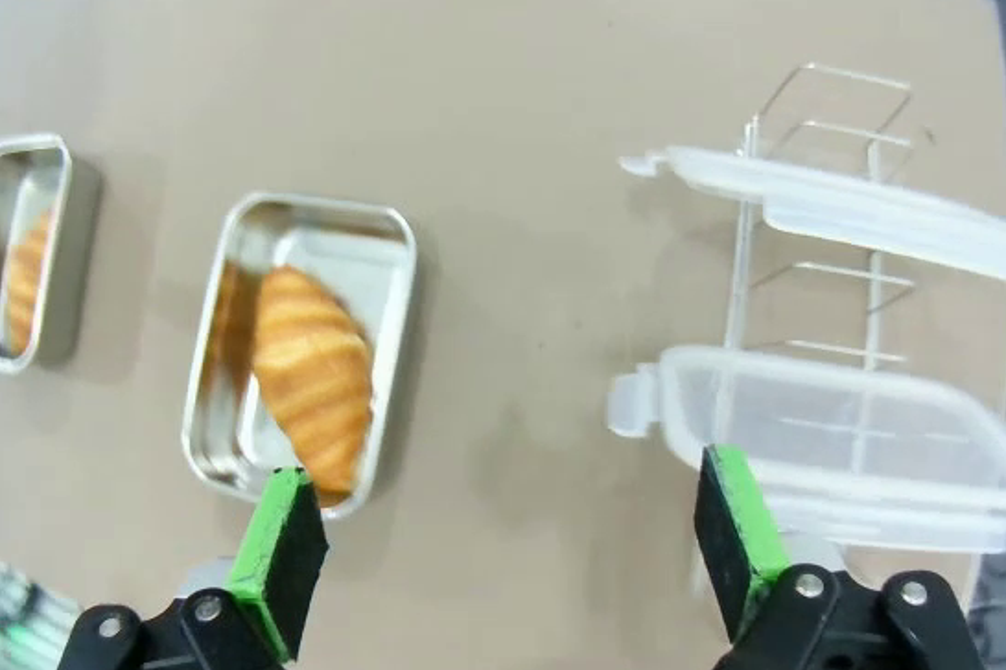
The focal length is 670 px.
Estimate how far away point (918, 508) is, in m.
0.221
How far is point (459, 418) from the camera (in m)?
0.415
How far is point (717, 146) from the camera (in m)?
0.406
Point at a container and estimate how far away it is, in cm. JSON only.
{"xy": [28, 175], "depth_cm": 49.2}
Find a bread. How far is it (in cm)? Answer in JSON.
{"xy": [310, 354], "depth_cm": 38.4}
